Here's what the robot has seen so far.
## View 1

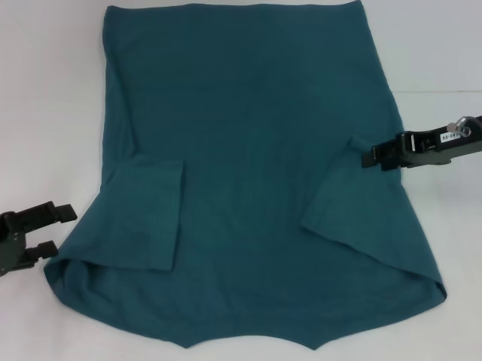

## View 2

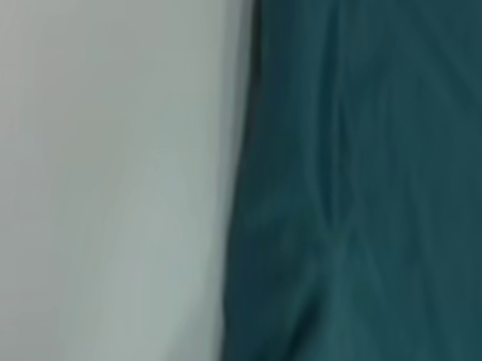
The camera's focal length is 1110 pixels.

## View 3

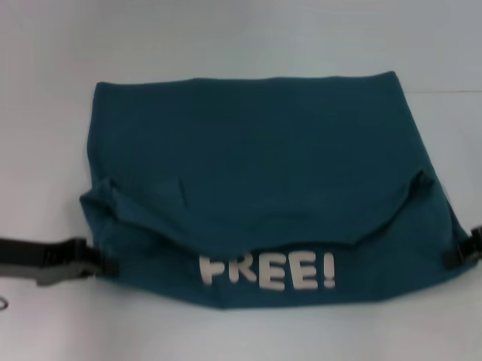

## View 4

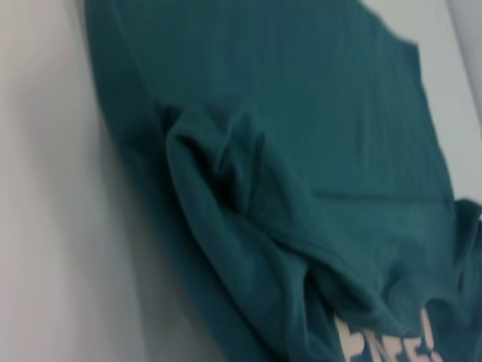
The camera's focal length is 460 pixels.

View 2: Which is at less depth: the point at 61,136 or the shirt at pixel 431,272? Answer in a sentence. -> The point at 61,136 is the nearer one.
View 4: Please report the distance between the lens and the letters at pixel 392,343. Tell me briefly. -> Close to 0.354 meters.
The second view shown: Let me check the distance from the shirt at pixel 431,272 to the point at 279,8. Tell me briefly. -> roughly 0.128 meters
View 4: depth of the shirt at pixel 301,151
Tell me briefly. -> 0.334 meters or so.
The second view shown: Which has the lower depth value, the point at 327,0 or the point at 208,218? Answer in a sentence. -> That would be the point at 208,218.
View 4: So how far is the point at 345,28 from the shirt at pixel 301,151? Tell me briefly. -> 0.188 meters or so.
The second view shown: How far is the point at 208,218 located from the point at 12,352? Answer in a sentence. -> I'd say 0.089 meters.
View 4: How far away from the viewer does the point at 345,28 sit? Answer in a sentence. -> Its depth is about 0.456 meters.
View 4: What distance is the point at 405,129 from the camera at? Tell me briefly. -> Close to 0.504 meters.
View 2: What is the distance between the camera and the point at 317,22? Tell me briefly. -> Maybe 0.370 meters.
